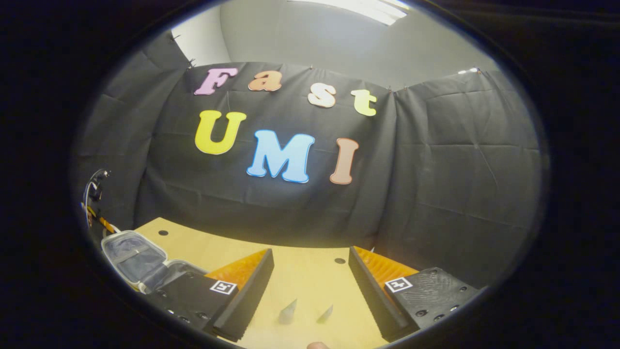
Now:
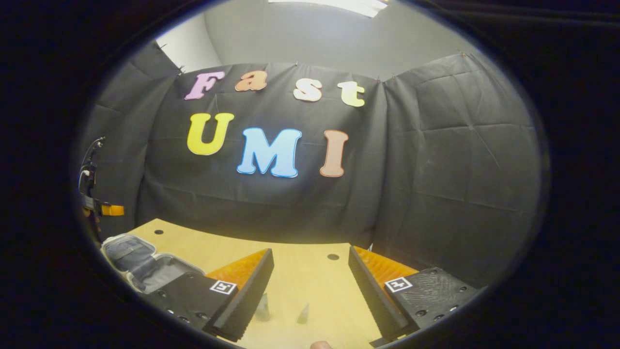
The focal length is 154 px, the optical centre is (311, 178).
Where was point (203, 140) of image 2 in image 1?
[212, 139]
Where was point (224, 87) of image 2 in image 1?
[236, 85]
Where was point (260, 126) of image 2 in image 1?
[273, 129]
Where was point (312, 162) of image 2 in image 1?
[322, 169]
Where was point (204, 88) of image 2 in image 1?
[215, 84]
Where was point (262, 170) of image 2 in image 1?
[273, 174]
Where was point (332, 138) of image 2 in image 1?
[344, 146]
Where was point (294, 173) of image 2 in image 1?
[305, 179]
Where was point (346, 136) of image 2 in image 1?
[356, 145]
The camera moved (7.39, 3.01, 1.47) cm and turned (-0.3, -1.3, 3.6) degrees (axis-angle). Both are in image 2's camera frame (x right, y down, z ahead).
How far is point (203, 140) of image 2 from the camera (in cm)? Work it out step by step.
In image 1: (212, 139)
Lens distortion: too large to triangulate
Estimated depth ≈ 72.8 cm
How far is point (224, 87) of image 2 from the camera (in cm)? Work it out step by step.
In image 1: (236, 85)
Lens distortion: too large to triangulate
Estimated depth ≈ 74.1 cm
